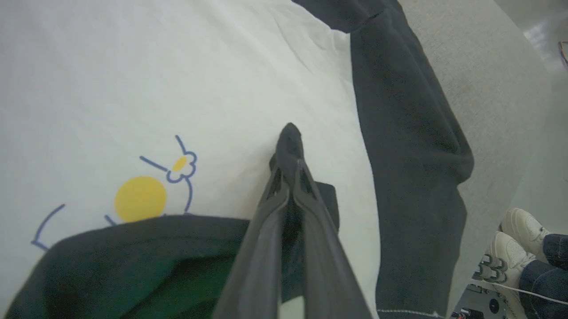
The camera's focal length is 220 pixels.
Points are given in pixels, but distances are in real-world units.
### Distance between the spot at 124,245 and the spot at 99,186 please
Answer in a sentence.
distance from the spot at 124,245 to the spot at 99,186 is roughly 0.032 metres

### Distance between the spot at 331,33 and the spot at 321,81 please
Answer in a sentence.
The spot at 321,81 lies at a distance from the spot at 331,33 of about 0.046 metres.

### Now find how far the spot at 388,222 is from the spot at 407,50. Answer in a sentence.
Measured point to point, the spot at 407,50 and the spot at 388,222 are 0.138 metres apart.

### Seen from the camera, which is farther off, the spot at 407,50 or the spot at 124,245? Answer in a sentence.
Comparing the spot at 124,245 and the spot at 407,50, the more distant object is the spot at 407,50.

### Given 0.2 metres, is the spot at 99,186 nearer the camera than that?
Yep

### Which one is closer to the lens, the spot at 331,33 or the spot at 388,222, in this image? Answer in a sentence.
Looking at the spot at 331,33 and the spot at 388,222, what sits nearer the lens is the spot at 388,222.

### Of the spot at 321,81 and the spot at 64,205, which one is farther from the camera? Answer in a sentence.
Of the spot at 64,205 and the spot at 321,81, the one with the larger depth is the spot at 321,81.

